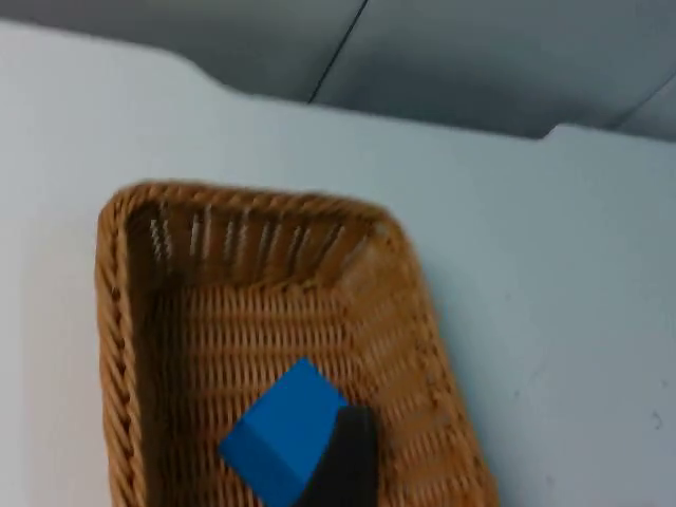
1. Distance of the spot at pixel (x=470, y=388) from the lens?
0.489 metres.
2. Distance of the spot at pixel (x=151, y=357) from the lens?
0.385 metres.
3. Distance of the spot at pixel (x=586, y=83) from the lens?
0.730 metres.
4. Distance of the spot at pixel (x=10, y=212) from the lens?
0.402 metres.
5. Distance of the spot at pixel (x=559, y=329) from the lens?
0.563 metres.
